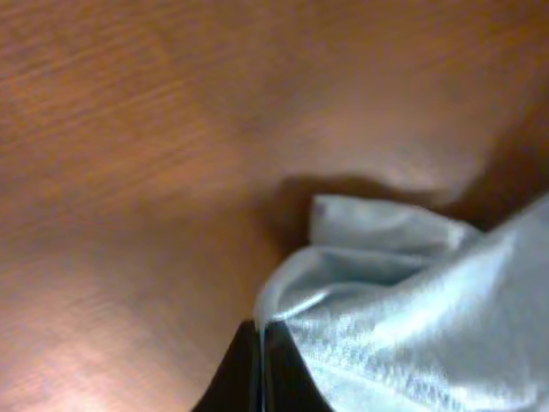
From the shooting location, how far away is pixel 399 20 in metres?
0.117

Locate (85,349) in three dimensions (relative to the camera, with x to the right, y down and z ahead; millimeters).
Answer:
(-61, 46, 118)

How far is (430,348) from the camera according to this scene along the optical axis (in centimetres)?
14.1

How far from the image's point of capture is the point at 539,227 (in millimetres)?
149

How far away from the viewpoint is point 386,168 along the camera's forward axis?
0.133 m

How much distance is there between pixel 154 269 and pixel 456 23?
128 millimetres

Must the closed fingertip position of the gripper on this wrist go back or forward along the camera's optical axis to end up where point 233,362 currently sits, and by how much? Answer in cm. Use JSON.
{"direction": "back", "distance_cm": 2.5}

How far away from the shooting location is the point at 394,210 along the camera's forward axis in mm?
133

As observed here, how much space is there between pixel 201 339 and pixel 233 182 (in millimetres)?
58

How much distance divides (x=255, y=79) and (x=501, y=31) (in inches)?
3.59

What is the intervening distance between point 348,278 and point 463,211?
6.0cm

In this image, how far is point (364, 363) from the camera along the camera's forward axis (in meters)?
0.134

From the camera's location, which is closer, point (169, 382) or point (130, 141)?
point (130, 141)

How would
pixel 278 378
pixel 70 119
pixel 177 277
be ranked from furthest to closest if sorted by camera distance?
pixel 177 277 → pixel 70 119 → pixel 278 378

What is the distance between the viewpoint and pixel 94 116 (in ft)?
0.322

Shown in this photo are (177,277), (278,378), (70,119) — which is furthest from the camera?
(177,277)

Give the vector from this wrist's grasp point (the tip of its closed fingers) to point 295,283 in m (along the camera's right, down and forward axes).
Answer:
(0.010, -0.008, 0.028)

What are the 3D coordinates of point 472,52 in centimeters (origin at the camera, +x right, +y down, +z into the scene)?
(6.9, -5.3, 13.0)

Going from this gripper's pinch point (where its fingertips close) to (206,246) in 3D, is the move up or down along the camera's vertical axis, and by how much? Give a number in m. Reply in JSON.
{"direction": "up", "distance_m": 0.021}

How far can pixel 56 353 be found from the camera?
11.5 cm

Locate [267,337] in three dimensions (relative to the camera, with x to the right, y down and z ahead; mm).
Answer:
(-2, 29, 81)

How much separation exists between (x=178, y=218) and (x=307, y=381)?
6.7cm

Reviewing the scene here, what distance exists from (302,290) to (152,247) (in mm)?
50

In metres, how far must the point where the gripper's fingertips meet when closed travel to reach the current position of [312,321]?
0.033

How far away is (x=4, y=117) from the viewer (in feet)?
0.300

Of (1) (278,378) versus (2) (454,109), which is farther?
(2) (454,109)

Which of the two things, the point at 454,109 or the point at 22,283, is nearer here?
the point at 22,283
